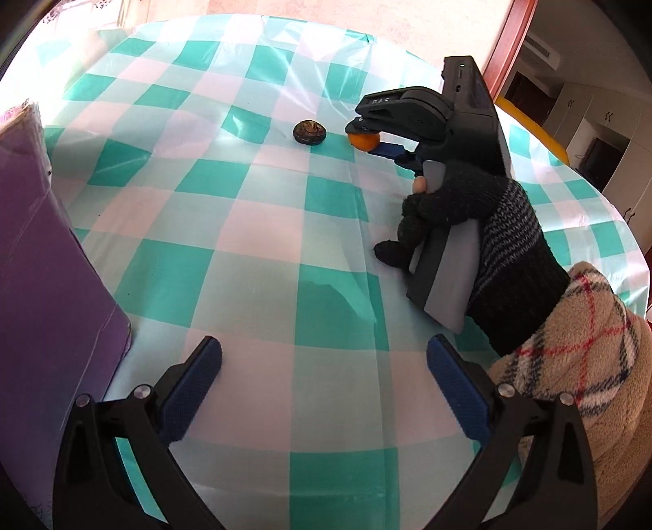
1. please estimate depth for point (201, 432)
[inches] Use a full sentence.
Point (201, 432) has a depth from the camera of 3.4 in.
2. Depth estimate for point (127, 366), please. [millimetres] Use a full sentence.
In this image, the depth of point (127, 366) is roughly 91 mm.
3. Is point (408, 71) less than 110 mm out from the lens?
Nope.
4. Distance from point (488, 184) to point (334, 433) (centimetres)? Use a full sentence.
From point (334, 433) to point (488, 184) it is 15.6 cm.
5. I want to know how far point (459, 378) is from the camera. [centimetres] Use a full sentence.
From the lens, point (459, 378) is about 7.9 cm away.
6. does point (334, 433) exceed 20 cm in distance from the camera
Nope.
